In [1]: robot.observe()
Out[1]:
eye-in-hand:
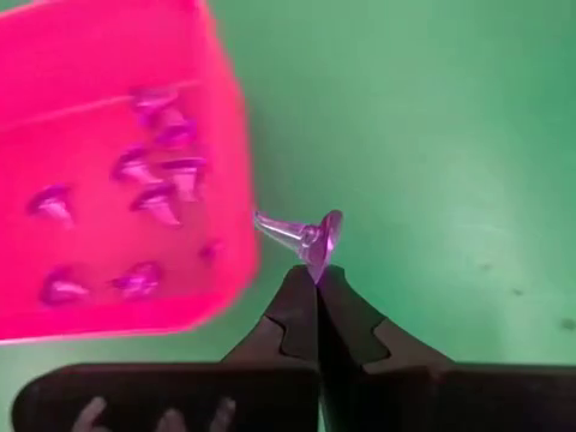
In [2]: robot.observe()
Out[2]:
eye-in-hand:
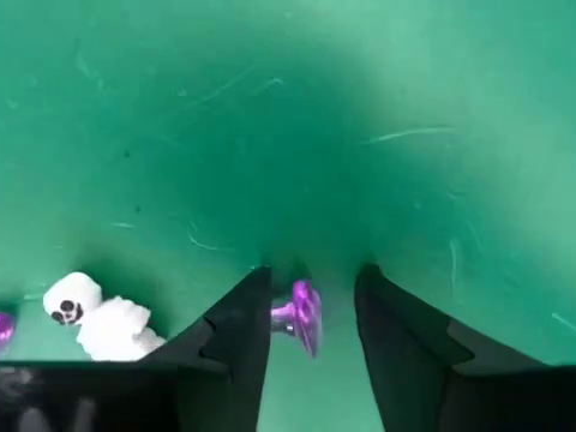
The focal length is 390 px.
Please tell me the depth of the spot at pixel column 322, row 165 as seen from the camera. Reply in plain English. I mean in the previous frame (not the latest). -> Roughly 7.5 inches.
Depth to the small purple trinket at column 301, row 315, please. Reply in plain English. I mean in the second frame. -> Roughly 4.2 inches.
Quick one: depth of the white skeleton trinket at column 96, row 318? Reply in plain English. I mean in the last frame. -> Maybe 4.1 inches.
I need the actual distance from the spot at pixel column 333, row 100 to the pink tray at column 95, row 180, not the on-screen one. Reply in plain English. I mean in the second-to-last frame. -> Somewhere around 5.4 inches.
